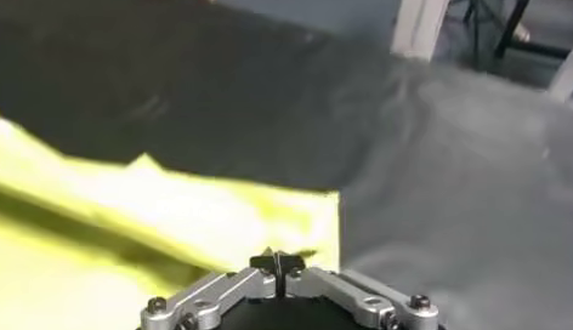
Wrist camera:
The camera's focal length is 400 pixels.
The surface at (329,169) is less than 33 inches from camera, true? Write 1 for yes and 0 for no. 1
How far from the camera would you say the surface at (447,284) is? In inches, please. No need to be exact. 11 inches
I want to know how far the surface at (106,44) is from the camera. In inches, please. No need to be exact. 19 inches
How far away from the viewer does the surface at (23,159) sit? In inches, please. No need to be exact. 12 inches
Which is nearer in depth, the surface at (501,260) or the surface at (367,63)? The surface at (501,260)
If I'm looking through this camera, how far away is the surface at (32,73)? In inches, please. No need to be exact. 17 inches
